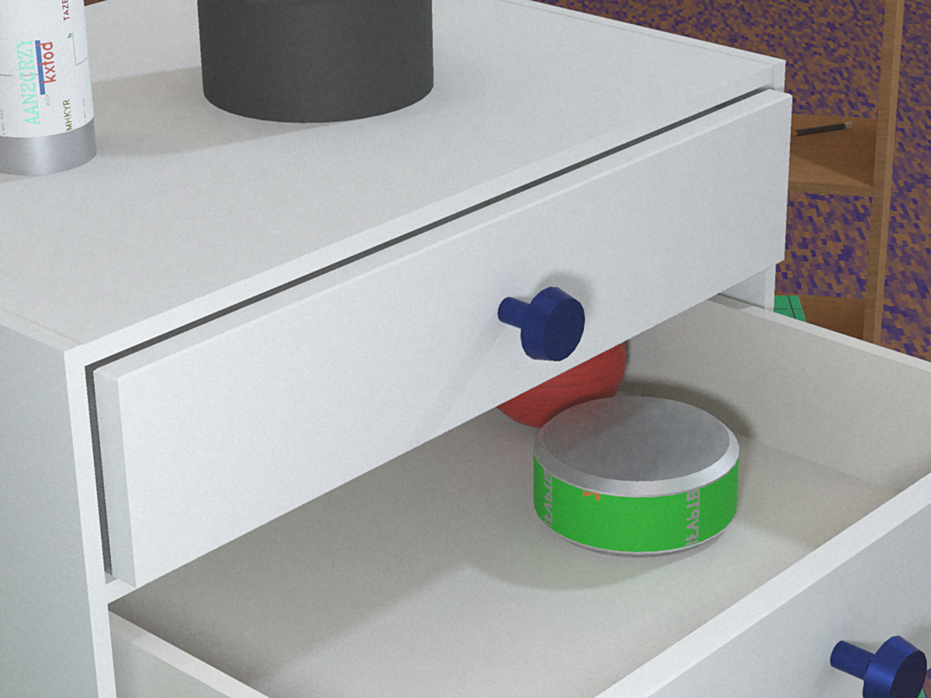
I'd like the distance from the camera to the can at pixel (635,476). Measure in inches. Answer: 34.8 inches
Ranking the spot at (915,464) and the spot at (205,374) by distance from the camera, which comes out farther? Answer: the spot at (915,464)
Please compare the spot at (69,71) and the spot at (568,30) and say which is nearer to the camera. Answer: the spot at (69,71)
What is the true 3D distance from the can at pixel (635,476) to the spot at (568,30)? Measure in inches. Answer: 8.5 inches
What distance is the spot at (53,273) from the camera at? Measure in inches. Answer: 29.0 inches
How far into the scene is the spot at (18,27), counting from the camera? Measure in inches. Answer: 31.4 inches
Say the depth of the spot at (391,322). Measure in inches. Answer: 30.4 inches
